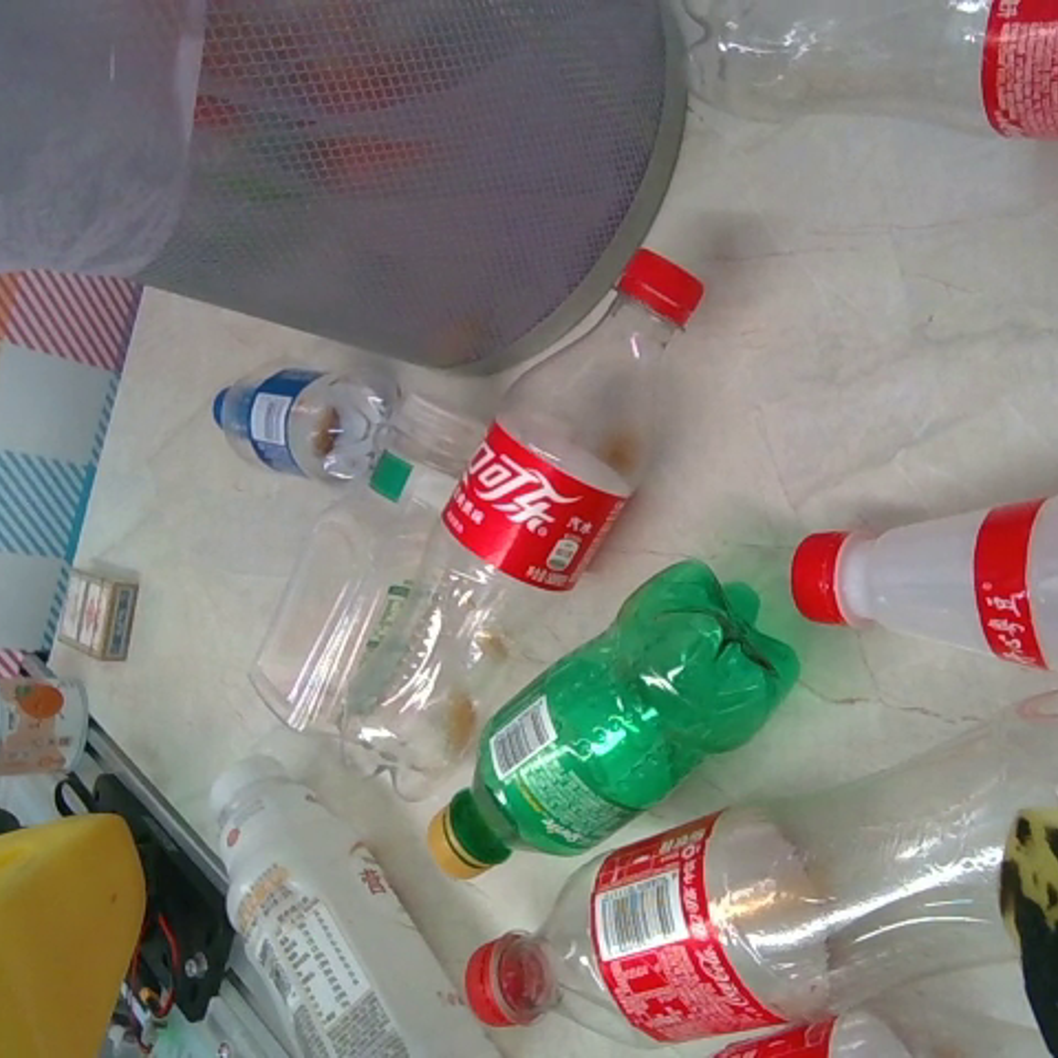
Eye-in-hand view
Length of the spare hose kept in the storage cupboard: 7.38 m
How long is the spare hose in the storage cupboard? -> 7.38 m
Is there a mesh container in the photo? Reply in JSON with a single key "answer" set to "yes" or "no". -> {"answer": "yes"}
Work out how far the green bottle seen at (x=620, y=717) is from the camera's viewpoint. I need it in cm. -> 27.9
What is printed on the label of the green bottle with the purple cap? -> Its cap is yellow-orange; the label says Sprite.
The red-labelled bottle seen at (x=807, y=926) — depth, in cm? -> 23.9
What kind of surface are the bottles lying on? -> They are lying on a pale, off-white surface with faint marbled lines.
